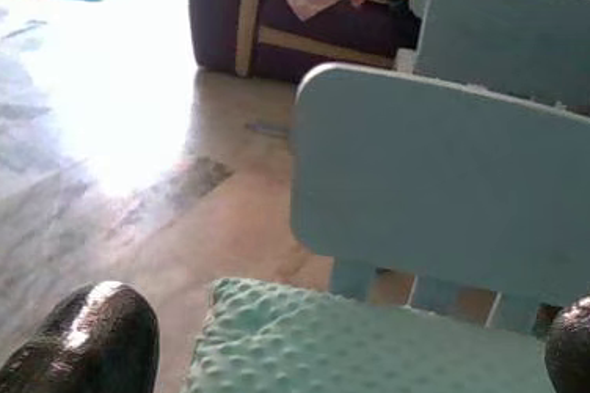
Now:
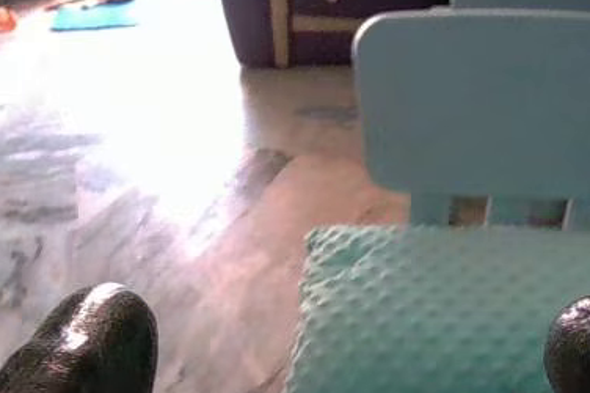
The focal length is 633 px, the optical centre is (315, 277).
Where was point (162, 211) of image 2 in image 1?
[82, 206]
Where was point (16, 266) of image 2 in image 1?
out of view
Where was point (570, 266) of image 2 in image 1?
[486, 373]
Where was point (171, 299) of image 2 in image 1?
hidden
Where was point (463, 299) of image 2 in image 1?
out of view
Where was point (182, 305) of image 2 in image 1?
hidden
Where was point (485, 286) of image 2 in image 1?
[393, 384]
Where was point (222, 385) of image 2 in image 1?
out of view
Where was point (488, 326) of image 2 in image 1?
out of view
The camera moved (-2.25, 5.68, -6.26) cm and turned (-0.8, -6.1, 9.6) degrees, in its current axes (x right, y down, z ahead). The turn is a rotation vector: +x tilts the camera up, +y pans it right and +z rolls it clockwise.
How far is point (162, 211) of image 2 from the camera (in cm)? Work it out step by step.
Match in image 1: (82, 206)
Lens distortion: small
Without the rotation = (82, 206) rotated by (0.8, 6.1, -9.6) degrees = (146, 233)
Shift in y = 233 - 211 = 22 px
Pixels from centre = 233 - 277 = -44 px
Depth = (focal length * move down - pixels from centre * move ahead) / shift = (633 * 5.68 - (-44) * (-6.26)) / 22 = (3595.44 - 275.44) / 22 = 3320 / 22 = 150.9 cm
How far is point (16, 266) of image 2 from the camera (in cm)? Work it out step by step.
Match in image 1: out of view, so can't triangulate
Depth ≈ 134.8 cm
